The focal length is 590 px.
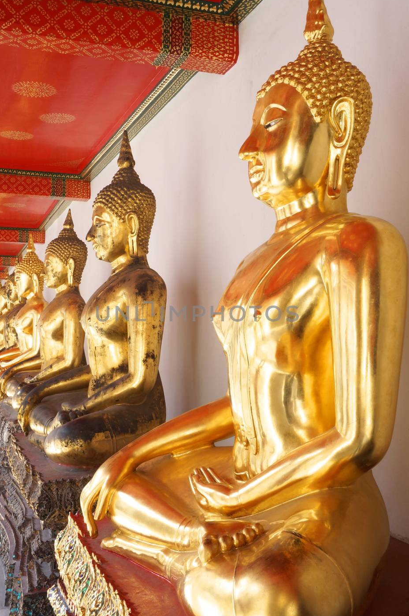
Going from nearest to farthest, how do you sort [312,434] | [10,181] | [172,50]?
1. [312,434]
2. [172,50]
3. [10,181]

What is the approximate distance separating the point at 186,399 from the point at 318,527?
194 cm

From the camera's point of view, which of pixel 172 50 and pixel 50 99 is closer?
pixel 172 50

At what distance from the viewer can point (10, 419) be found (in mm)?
3114

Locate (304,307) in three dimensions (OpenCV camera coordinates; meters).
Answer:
(0.22, 0.00, 1.32)

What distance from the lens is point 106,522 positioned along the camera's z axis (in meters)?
1.64

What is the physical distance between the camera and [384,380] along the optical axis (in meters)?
1.16

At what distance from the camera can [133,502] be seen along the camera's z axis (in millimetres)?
1421

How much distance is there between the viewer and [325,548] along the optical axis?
1.02m

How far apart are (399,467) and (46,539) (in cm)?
140

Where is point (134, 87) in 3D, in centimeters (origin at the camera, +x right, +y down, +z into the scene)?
(-37, -115, 308)

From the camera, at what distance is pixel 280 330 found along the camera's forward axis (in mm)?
1336

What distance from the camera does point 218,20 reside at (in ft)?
7.90

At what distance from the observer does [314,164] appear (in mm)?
1423

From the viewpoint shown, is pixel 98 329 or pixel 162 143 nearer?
pixel 98 329

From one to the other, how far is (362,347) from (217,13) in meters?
1.79

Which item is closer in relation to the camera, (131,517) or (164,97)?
(131,517)

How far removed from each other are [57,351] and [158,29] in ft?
6.26

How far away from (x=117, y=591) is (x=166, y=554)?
0.43 feet

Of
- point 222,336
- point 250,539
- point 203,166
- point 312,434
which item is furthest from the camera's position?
point 203,166

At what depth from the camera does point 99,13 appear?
86.9 inches

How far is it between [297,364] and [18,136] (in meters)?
3.24

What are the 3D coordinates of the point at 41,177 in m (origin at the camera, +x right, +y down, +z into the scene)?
(-1.30, -1.04, 4.68)
